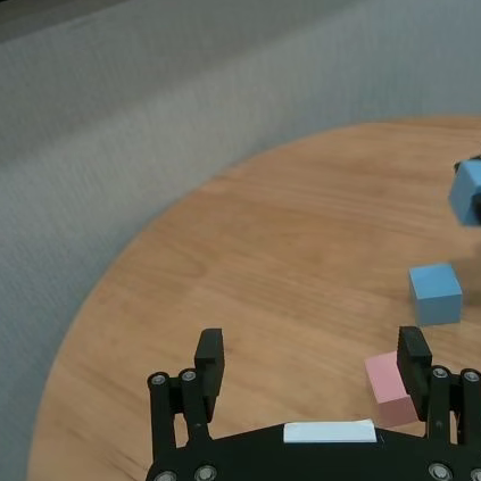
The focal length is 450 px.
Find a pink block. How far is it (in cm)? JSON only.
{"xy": [397, 412], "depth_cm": 25.3}
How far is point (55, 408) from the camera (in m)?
0.318
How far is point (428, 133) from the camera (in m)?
0.514
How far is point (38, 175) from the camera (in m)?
0.395
